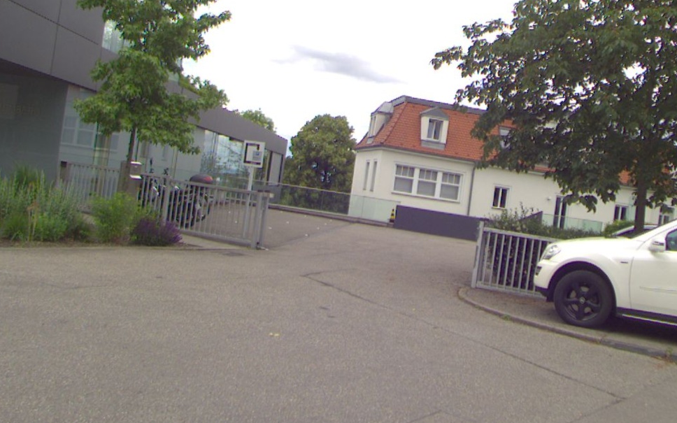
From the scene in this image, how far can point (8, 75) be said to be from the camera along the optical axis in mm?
16320

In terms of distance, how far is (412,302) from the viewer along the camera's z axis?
9.76 meters

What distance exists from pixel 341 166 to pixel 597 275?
60794 millimetres

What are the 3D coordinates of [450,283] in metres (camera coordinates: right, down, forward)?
(2.03, 1.25, 12.45)

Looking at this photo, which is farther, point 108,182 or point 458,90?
point 108,182

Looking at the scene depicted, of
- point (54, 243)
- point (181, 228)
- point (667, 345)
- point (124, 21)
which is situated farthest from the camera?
point (181, 228)

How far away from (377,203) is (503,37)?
25579 millimetres

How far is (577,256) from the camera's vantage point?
890 centimetres

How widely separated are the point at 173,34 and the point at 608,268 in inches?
305

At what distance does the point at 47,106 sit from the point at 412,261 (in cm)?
910

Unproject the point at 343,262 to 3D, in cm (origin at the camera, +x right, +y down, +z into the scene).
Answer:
(11, 97, 1383)

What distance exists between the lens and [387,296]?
994 cm

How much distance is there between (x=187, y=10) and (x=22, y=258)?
5661mm

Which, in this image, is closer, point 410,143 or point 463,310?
point 463,310

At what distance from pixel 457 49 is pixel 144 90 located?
5.86 m

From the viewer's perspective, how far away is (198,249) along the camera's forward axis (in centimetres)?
1265

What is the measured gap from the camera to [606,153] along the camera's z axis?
11.7 metres

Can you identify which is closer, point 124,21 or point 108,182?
point 124,21

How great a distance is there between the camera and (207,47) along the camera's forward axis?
522 inches

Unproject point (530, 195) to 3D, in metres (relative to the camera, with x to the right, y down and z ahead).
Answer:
(11.34, -0.92, 40.01)

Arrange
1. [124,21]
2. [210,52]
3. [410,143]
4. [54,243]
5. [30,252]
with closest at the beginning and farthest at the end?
[30,252]
[54,243]
[124,21]
[210,52]
[410,143]

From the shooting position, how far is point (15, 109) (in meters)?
16.3

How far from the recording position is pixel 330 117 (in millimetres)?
73017
